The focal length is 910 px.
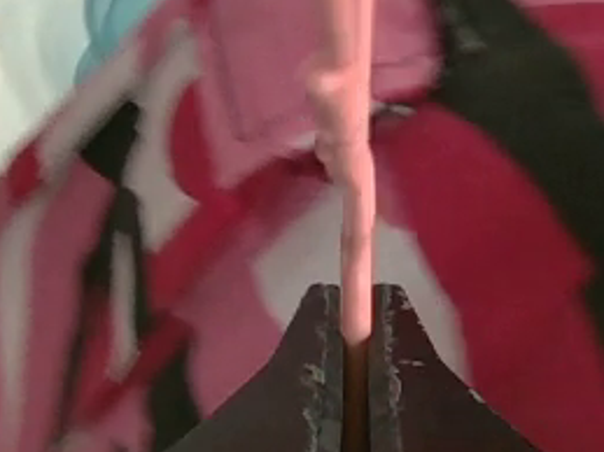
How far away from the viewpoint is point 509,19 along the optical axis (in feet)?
0.616

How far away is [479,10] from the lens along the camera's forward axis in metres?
0.192

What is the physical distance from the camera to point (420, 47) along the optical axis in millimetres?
197

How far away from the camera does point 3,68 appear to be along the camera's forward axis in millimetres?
635

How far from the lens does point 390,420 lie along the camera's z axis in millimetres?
91
